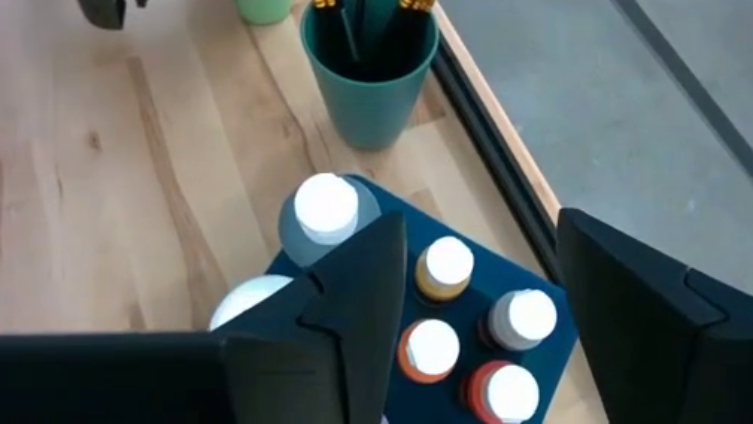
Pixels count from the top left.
Q: If this photo were flipped left-to-right, would the teal cup at (370, 105) be to the left or right of the black frame rail at (516, 190)?
A: right
Q: If you crop this photo from the top edge downward, is the white-capped bottle at (331, 206) the last of the two to be cut away, compared with the teal cup at (370, 105)?
A: yes
Q: Tallying items from right to left across the image, does the teal cup at (370, 105) get tallied before the black frame rail at (516, 190)?
A: no
Q: If a banner gradually covered the image from the top down, which of the black frame rail at (516, 190) or the teal cup at (370, 105) would be hidden first?
A: the teal cup
